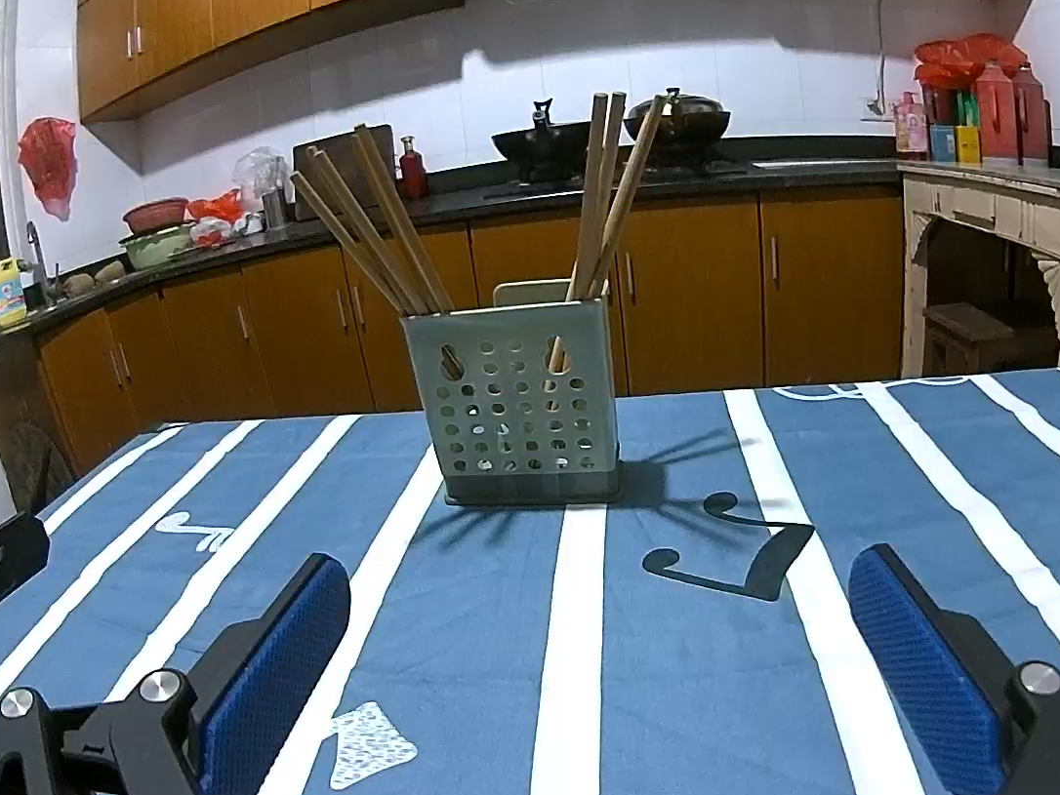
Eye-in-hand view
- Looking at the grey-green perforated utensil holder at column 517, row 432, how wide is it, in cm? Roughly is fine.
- 13 centimeters.
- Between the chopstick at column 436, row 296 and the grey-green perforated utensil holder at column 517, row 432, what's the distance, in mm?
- 107 millimeters.
